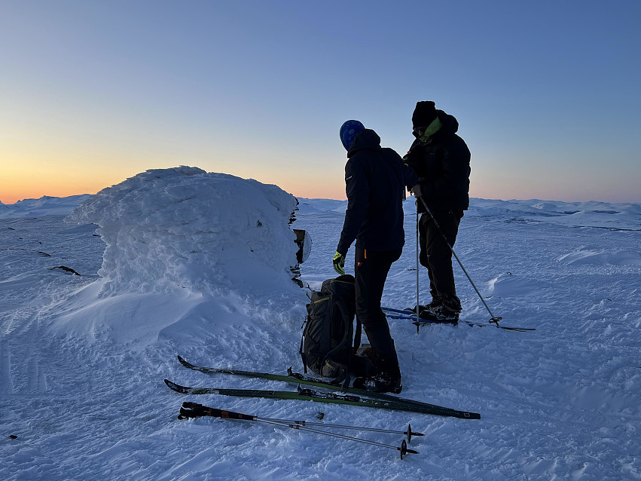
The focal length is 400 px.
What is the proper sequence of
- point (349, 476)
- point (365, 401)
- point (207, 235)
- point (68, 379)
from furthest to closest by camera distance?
point (207, 235) > point (68, 379) > point (365, 401) > point (349, 476)

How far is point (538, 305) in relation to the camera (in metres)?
5.51

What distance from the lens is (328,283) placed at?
365 centimetres

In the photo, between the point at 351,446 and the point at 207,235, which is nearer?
the point at 351,446

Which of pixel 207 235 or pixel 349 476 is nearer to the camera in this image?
pixel 349 476

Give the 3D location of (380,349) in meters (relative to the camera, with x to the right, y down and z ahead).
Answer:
(0.48, 0.88, 3.25)

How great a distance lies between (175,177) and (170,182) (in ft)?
0.75

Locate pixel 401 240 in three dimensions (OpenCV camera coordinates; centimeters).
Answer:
(66, 0, 333)

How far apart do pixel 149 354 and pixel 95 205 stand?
2.68 metres

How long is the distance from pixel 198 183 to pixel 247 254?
1.23 metres

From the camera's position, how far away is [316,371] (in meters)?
3.54

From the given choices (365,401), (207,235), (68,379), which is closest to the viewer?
(365,401)

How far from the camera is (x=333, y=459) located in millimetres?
2324

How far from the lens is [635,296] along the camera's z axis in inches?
225

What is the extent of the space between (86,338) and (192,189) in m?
2.30

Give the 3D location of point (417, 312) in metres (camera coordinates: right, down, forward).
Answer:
(1.04, 0.78, 4.33)

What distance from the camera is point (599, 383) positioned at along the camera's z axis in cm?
330

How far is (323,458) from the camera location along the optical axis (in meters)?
2.34

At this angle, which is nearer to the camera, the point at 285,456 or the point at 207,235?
the point at 285,456

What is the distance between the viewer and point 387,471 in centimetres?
221

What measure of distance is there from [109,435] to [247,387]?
1.07m

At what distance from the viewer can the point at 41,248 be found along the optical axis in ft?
41.6

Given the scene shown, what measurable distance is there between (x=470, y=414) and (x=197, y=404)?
6.34 ft
